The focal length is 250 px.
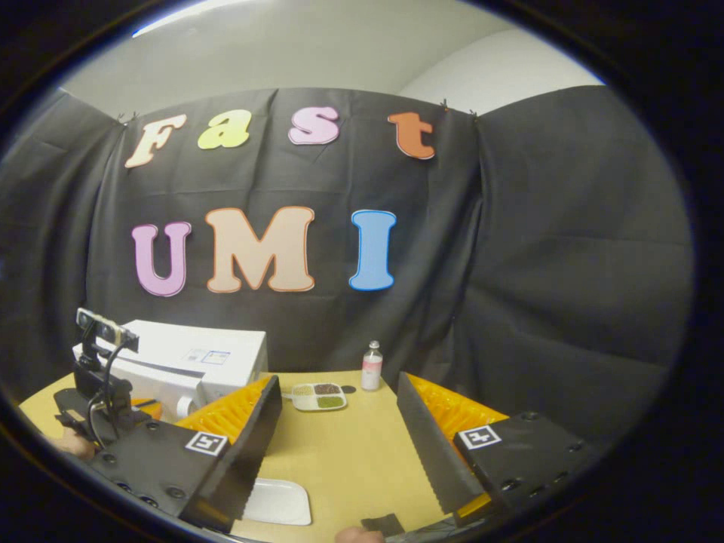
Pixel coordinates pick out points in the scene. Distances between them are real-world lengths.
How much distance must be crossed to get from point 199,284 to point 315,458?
698 mm

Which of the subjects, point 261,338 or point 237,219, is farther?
point 237,219

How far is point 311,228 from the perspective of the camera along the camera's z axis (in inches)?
30.33

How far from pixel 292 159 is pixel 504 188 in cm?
78.5

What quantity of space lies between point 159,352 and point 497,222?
1.097m

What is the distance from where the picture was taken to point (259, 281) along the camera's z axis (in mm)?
737

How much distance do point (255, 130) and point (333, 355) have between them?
1.004m

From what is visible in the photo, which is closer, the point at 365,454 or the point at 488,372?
the point at 365,454

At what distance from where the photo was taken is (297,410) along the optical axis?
56.6cm

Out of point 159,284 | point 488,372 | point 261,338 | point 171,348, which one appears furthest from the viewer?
point 488,372

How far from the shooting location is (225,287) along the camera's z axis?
705 mm

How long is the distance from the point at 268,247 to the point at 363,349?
53.5cm

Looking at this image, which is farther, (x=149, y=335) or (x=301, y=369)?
(x=301, y=369)

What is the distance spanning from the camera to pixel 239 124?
665mm

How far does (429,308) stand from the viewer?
3.015 ft

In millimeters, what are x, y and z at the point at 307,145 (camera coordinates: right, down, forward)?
(-182, -519, 741)

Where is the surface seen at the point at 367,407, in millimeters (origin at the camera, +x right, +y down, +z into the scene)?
(29, 460, 614)

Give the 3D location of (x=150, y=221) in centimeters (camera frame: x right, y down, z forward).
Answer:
(-75.8, -21.8, 60.2)

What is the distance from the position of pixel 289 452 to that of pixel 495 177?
3.920ft

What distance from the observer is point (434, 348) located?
952 mm

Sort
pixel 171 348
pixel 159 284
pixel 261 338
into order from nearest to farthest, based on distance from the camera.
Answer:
pixel 171 348, pixel 261 338, pixel 159 284

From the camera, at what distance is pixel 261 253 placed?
28.74 inches

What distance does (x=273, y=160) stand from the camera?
0.715 m
